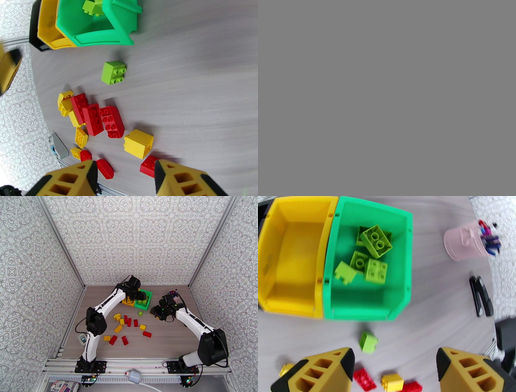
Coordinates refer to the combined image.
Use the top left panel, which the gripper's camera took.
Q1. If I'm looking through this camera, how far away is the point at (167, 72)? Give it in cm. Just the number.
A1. 18.1

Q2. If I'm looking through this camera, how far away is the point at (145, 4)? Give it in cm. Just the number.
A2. 16.5

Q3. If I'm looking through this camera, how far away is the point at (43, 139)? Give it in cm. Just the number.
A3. 64.5

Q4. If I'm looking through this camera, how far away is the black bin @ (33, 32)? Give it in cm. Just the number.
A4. 30.5

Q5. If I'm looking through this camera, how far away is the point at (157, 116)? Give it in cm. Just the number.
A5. 20.9

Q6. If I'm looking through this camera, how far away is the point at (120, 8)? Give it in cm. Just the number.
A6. 13.3

